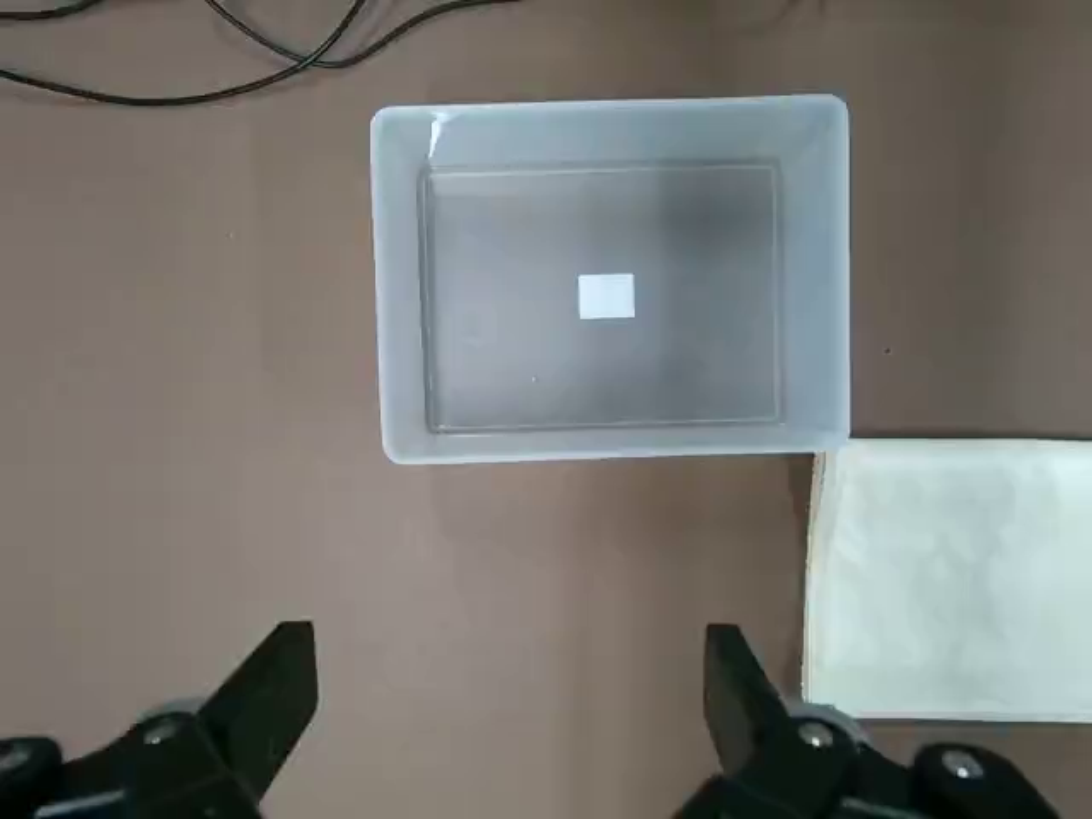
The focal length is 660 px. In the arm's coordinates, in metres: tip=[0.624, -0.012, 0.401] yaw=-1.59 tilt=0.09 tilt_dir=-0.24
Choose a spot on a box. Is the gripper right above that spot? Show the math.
Box: at (396, 290)
Where the gripper would land: (538, 461)
Error right in the picture ≈ -0.100 m
Error up in the picture ≈ 0.131 m
Picture right, in the arm's axes = (cos(yaw), sin(yaw)) = (cos(-1.59), sin(-1.59)) = (-0.019, -1.000)
Picture up, in the arm's axes = (-sin(yaw), cos(yaw)) = (1.000, -0.019)
Move = error right · picture right + error up · picture up = -0.100 · (-0.019, -1.000) + 0.131 · (1.000, -0.019) = (0.133, 0.098) m
Goal = tip + move = (0.624, -0.012) + (0.133, 0.098) = (0.757, 0.086) m
Length of the move = √(0.133² + 0.098²) = 0.165 m
Lined up (within 0.02 m)? 0.165 ≥ 0.02, so no
